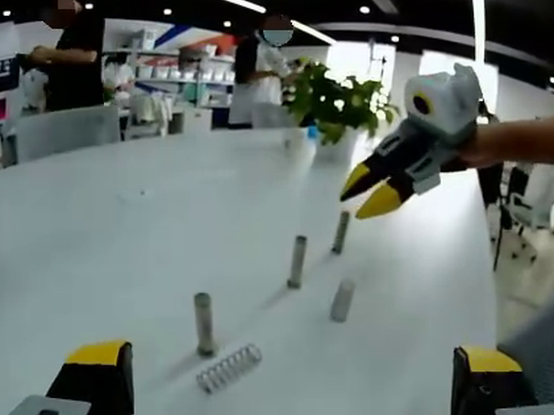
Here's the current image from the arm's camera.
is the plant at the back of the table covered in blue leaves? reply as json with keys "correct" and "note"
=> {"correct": false, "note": "the plant's leaves are green, not blue"}
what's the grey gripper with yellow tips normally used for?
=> grasping and picking things up
By what amount is the potted plant at (329,105) deeper than pixel (287,313)? Measure in meters.
=> 0.618m
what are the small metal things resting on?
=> a white table
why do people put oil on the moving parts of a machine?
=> oil cuts down friction so the parts move smoothly and wear out more slowly.
